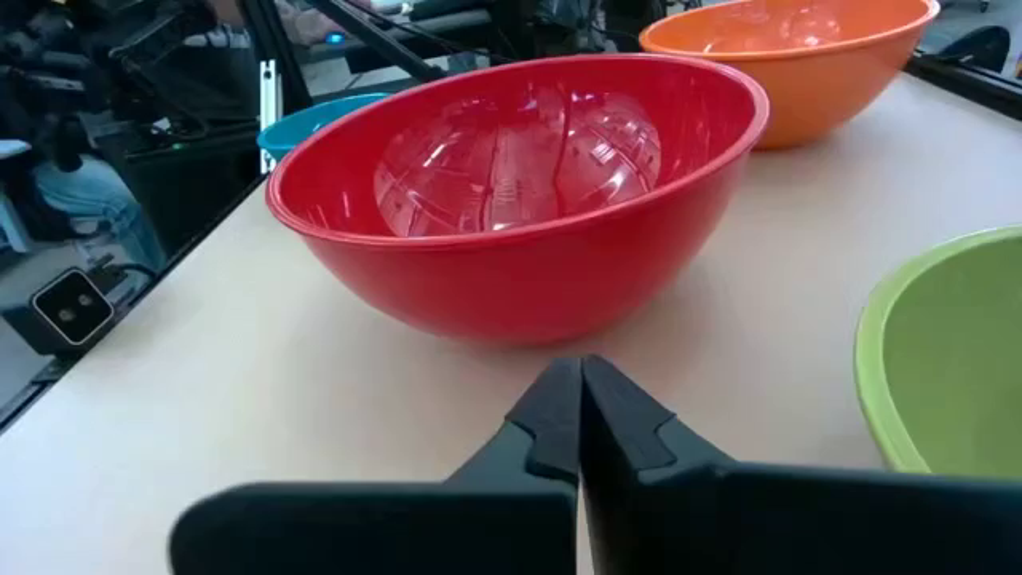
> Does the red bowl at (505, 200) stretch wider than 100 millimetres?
yes
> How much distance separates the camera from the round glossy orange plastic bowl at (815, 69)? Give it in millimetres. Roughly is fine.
360 millimetres
